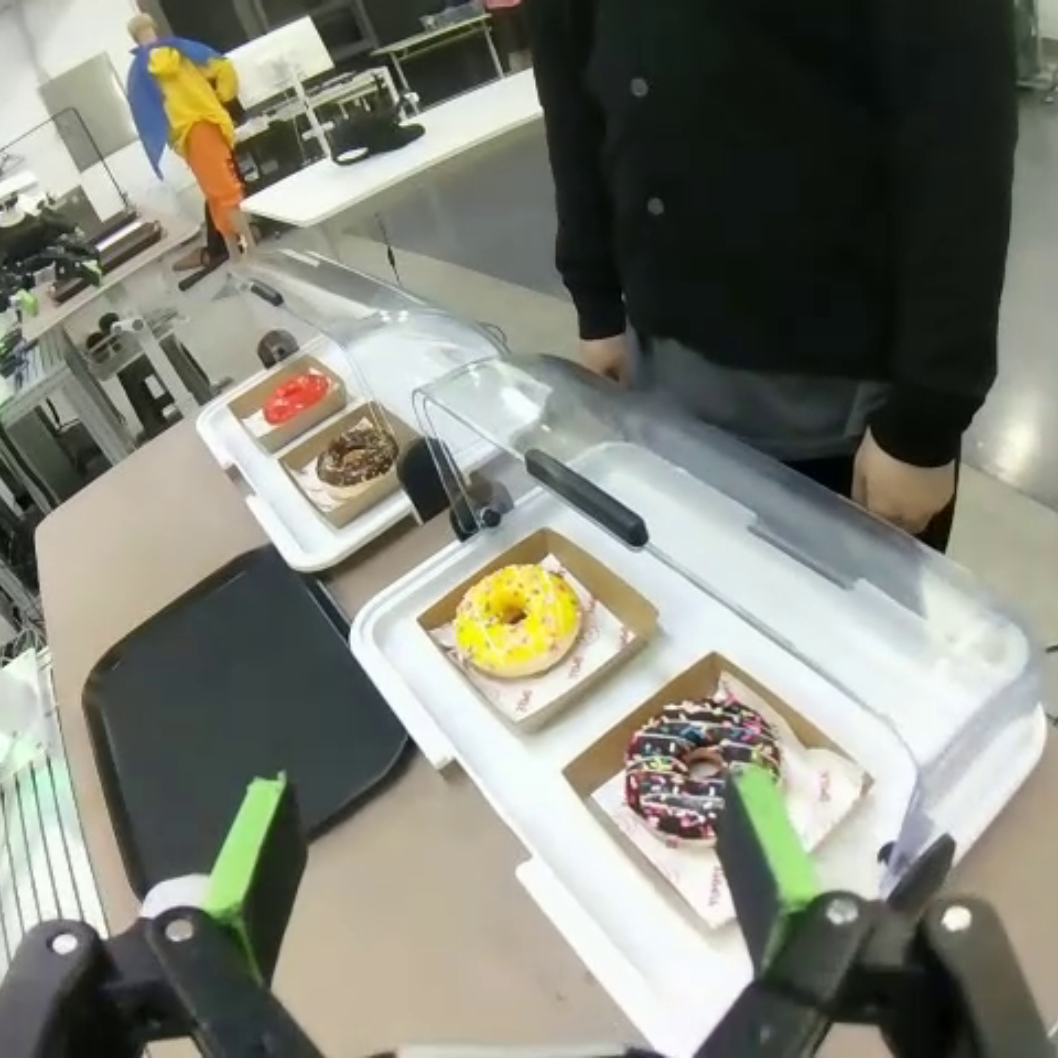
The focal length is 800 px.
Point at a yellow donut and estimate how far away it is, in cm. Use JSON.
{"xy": [519, 618], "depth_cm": 59.0}
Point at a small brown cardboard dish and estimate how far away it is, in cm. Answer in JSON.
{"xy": [638, 616], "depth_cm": 54.8}
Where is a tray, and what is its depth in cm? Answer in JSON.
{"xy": [671, 970], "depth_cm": 38.4}
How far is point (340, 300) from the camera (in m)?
0.693
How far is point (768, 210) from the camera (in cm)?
50.9
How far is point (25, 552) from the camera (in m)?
2.343
